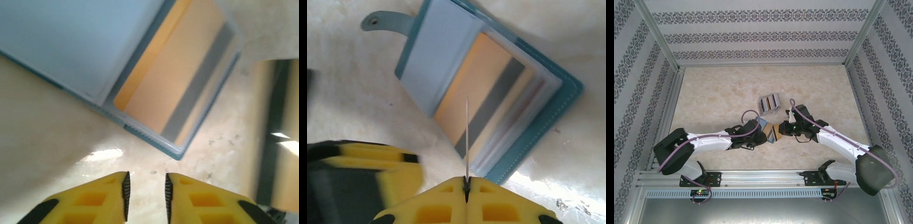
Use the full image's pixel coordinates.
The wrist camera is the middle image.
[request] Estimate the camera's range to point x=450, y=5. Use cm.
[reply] ~18.4 cm
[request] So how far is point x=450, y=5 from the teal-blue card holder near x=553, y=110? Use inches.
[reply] ~4.6 in
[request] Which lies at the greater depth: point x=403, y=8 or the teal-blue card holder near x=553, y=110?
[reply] point x=403, y=8
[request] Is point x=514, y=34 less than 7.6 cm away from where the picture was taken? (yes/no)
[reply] no
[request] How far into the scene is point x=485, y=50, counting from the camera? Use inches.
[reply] ~6.3 in
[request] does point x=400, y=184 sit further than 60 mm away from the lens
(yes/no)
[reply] yes
